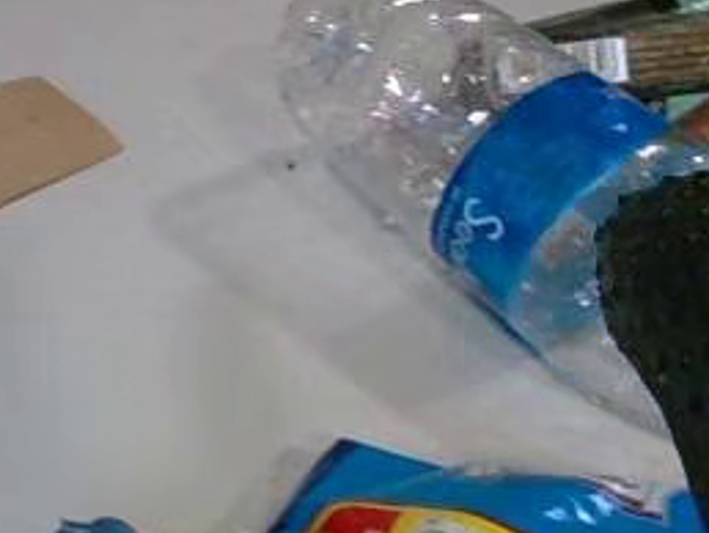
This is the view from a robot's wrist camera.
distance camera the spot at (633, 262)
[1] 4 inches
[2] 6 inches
[1] 4 inches
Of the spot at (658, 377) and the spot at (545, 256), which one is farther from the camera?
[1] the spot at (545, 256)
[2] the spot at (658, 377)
[1] the spot at (545, 256)
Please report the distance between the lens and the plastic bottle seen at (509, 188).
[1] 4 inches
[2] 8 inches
[2] 8 inches
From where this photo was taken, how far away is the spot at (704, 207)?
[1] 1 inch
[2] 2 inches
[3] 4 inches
[3] 4 inches
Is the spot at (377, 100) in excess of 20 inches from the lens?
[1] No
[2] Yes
[1] No
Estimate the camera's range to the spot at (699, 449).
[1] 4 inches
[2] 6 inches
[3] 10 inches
[1] 4 inches
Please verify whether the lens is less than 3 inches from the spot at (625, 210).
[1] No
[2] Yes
[1] No
